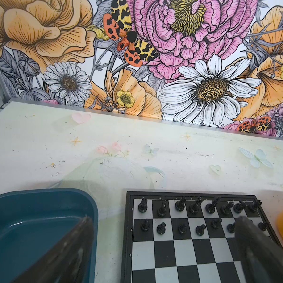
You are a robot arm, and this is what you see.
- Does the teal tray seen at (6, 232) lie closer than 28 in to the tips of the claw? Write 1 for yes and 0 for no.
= 1
